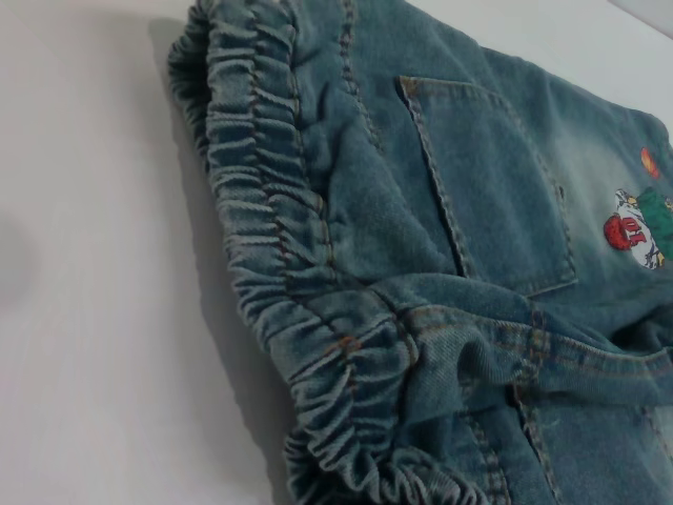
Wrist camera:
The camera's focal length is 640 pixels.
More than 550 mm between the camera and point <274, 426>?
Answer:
no
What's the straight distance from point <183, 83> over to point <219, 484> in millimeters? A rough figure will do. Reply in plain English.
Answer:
From point <183, 83> to point <219, 484> it is 152 mm.
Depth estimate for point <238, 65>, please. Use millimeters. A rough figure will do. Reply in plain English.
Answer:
From the lens, point <238, 65> is about 247 mm away.
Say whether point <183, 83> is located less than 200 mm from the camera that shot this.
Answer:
no
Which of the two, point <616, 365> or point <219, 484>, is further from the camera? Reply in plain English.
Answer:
Checking point <616, 365> against point <219, 484>, the farther from the camera turns out to be point <616, 365>.
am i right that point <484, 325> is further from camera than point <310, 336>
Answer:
yes
